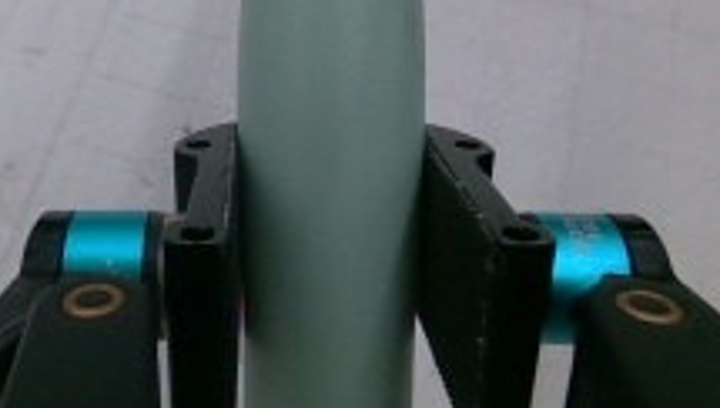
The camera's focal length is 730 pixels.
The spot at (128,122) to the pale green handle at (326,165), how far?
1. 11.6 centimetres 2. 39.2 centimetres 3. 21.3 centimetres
1. 11.6 centimetres
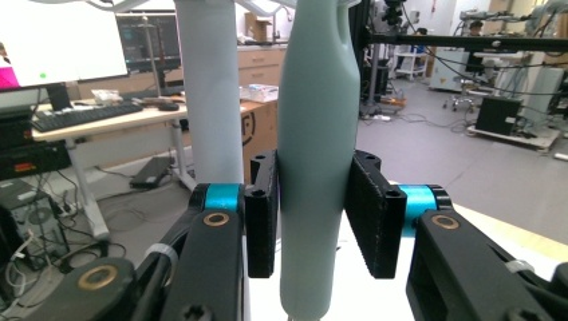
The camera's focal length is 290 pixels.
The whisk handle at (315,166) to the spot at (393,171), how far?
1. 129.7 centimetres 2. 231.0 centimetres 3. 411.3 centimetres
2. 231.0 centimetres
